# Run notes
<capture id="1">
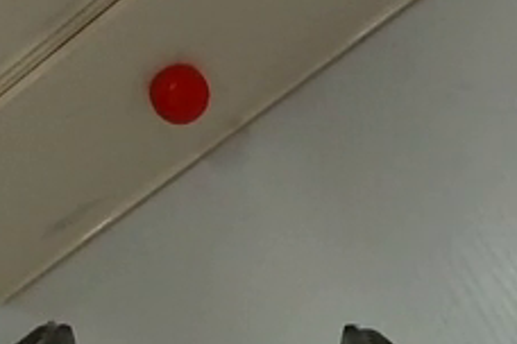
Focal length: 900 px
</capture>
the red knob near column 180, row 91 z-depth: 27.4 centimetres
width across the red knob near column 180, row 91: 1.8 centimetres
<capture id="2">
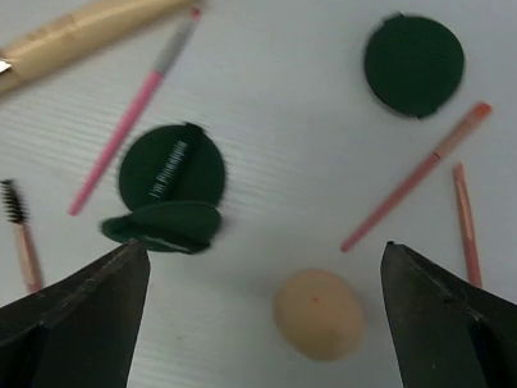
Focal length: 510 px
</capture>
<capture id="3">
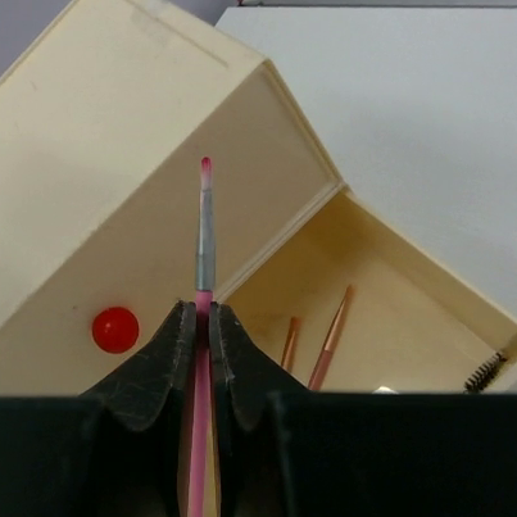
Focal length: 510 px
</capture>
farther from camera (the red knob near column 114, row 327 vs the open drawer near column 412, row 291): The open drawer
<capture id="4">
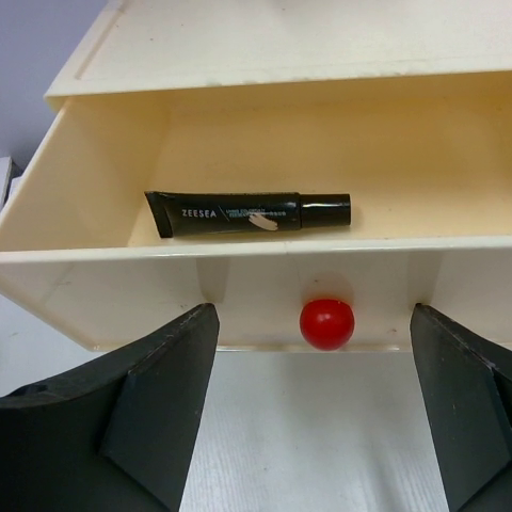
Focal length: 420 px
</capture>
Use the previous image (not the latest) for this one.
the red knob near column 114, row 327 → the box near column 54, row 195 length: 5.9 centimetres
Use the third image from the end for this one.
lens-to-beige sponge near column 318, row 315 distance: 24.3 centimetres
